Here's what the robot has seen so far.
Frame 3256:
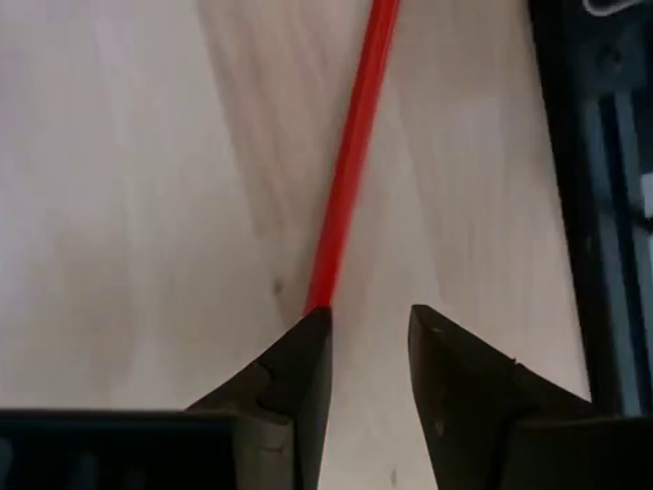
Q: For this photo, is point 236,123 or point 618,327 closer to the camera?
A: point 236,123
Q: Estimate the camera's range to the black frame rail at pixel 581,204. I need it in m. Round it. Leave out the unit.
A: 0.13
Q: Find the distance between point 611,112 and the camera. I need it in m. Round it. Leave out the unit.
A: 0.12
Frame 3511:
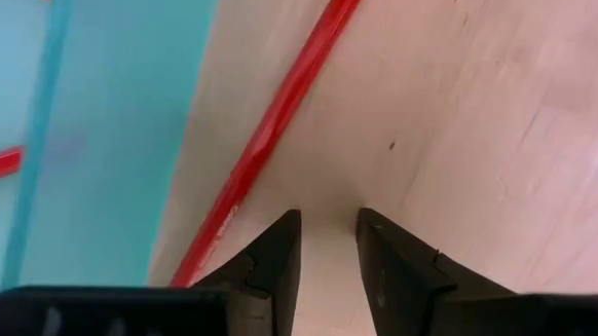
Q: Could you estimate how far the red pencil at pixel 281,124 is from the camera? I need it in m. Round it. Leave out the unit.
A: 0.10
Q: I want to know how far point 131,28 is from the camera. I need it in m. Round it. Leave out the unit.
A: 0.10
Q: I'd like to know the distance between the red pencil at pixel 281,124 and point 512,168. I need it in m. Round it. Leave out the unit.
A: 0.07
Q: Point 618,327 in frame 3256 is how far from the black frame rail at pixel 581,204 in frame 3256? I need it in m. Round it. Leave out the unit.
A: 0.04
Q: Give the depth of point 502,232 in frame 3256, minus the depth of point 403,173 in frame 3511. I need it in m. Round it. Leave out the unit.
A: 0.02
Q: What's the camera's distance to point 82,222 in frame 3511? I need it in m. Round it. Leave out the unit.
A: 0.11
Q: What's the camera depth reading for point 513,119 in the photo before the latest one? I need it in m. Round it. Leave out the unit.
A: 0.12
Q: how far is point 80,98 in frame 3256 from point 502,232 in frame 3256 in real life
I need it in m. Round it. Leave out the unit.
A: 0.12
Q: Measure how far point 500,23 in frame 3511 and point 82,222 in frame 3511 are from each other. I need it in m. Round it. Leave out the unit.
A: 0.15
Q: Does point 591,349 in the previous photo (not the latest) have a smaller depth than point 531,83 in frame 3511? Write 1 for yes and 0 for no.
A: 0
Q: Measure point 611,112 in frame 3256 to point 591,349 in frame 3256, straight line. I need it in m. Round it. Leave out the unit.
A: 0.07
